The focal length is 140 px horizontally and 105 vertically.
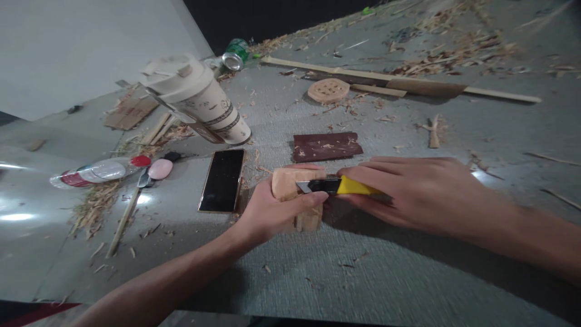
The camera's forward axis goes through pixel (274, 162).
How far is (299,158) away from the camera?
0.858 feet

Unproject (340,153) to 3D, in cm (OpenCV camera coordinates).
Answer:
(11.2, -2.1, 24.1)

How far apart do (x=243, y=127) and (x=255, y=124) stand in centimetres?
6.7

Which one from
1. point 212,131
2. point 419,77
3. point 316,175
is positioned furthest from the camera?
point 419,77

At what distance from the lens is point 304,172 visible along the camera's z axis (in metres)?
0.170

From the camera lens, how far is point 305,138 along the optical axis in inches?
10.71

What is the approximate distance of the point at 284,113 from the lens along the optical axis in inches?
13.11

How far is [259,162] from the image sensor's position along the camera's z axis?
0.288 m

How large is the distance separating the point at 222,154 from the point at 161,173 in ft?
0.511

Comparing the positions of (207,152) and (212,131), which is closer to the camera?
(212,131)

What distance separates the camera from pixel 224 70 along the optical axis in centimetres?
47.0

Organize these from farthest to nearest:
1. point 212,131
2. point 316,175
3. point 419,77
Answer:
point 419,77
point 212,131
point 316,175

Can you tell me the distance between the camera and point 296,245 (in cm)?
20.7

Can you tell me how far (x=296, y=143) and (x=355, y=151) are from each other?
0.104 meters

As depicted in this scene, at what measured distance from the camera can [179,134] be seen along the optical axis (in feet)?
1.281

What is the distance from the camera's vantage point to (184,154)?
35.0 centimetres

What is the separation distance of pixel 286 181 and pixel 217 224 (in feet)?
0.593

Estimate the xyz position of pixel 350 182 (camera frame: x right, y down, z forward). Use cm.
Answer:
(8.8, 3.0, 16.4)

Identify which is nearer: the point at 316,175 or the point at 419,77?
the point at 316,175

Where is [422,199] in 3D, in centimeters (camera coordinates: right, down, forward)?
(12.2, 3.9, 11.7)

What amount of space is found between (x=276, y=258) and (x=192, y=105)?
0.302m

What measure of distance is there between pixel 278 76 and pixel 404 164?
431mm

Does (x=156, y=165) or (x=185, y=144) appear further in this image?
(x=185, y=144)
